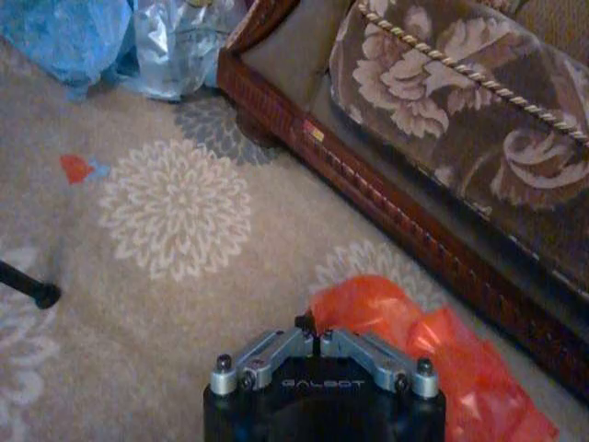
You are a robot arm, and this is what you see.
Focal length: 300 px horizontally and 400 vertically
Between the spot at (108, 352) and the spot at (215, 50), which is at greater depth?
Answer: spot at (215, 50)
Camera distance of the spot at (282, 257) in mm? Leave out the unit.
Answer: 713
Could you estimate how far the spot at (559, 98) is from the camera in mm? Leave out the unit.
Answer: 479
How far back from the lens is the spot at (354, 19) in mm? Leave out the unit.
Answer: 556
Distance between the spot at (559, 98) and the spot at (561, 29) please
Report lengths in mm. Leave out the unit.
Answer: 793
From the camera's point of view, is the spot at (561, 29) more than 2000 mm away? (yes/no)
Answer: no
